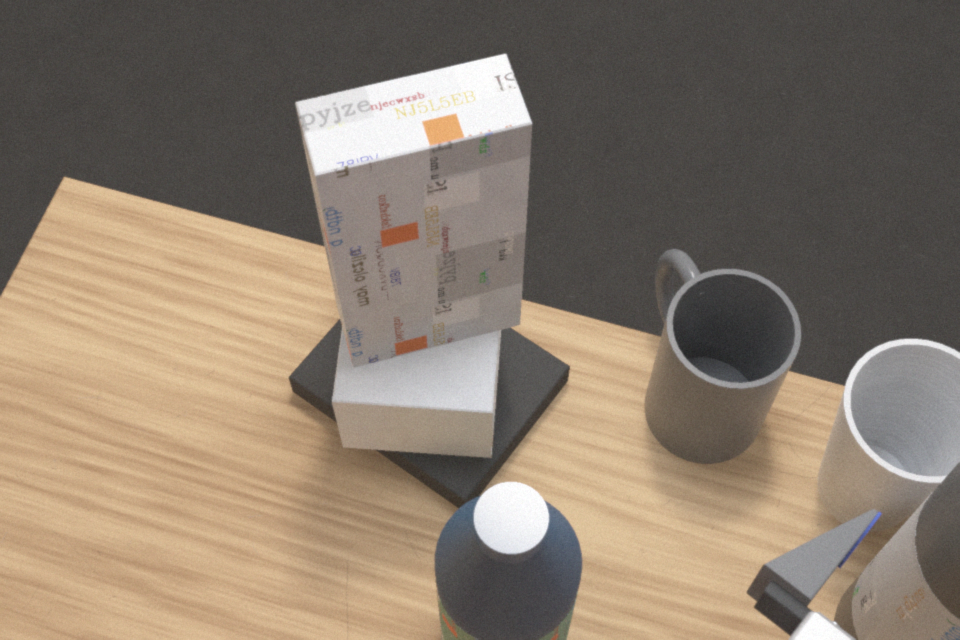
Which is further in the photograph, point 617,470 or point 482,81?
point 617,470

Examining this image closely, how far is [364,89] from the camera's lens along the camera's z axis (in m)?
0.55

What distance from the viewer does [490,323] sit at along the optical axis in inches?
27.02

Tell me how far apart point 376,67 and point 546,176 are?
32.4cm

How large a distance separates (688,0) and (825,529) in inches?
59.67

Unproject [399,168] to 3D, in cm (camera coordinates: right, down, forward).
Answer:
(-3.2, -6.1, 54.0)

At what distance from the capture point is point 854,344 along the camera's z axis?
1.84 meters

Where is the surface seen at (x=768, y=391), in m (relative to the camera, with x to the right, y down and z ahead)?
(0.146, 0.036, 0.677)

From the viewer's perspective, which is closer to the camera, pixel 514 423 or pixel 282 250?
pixel 514 423

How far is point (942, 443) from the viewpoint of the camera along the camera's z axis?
705 millimetres

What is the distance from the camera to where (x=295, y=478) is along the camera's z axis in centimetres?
75.1

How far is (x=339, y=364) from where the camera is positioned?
688 mm

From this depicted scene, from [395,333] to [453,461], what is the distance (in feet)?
0.33

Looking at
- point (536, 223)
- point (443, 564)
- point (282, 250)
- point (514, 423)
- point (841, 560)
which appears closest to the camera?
point (841, 560)

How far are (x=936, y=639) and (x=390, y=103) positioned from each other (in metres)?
0.33

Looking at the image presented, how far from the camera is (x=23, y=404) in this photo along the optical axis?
77.1cm

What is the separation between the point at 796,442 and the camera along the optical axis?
0.76m
